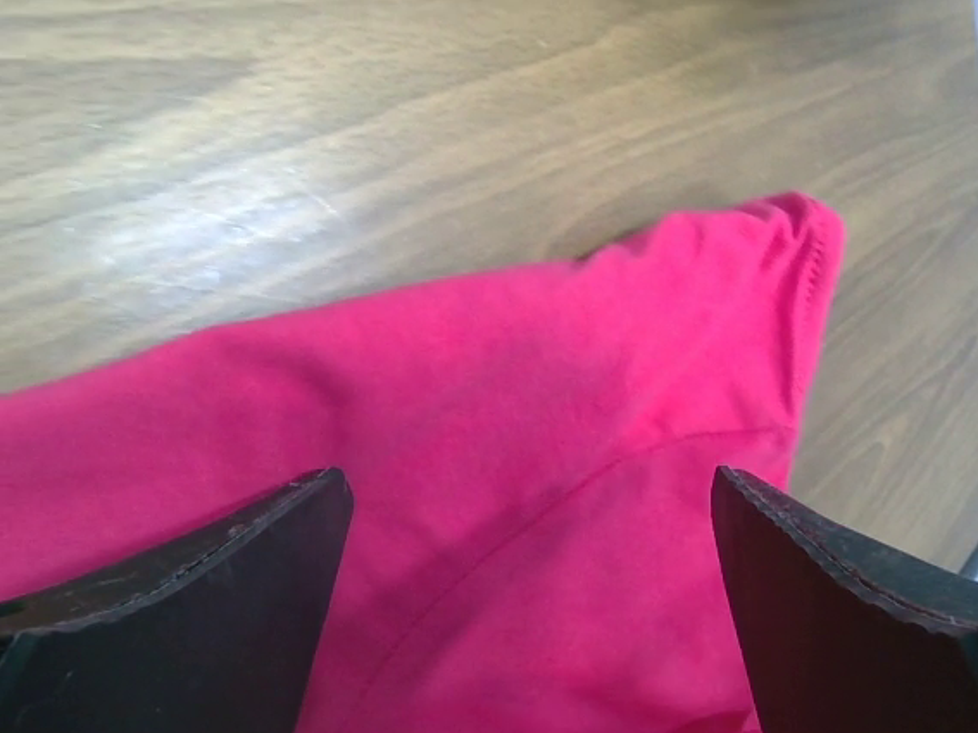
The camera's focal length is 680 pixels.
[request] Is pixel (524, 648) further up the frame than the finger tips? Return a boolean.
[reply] False
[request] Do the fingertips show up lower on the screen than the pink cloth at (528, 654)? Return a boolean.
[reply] False
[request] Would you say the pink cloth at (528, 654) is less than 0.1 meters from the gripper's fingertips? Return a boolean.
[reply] True
